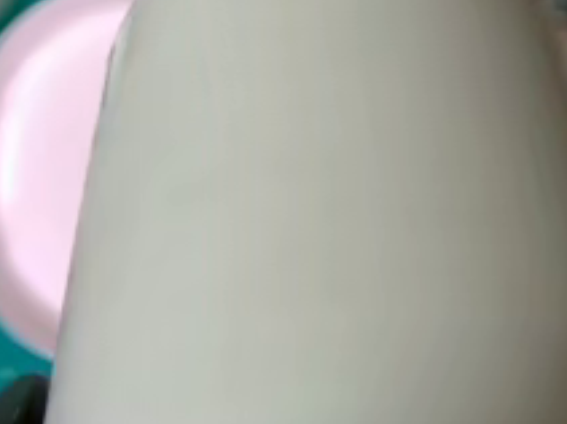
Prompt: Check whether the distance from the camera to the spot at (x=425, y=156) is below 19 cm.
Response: Yes.

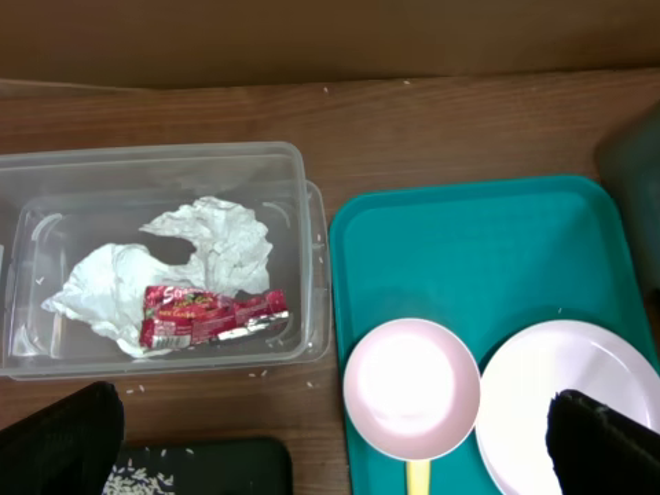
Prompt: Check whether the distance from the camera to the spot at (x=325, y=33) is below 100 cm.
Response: Yes.

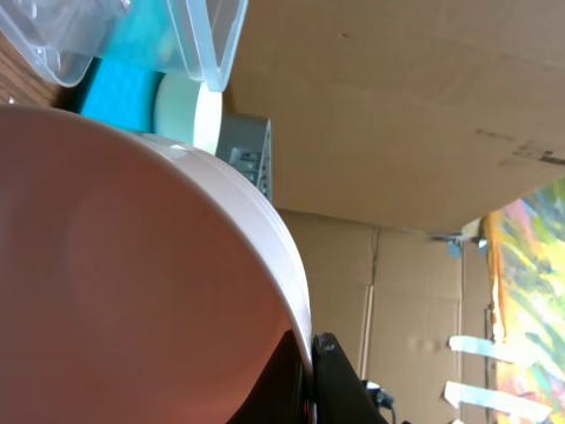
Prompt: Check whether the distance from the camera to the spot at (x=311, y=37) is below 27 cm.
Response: No.

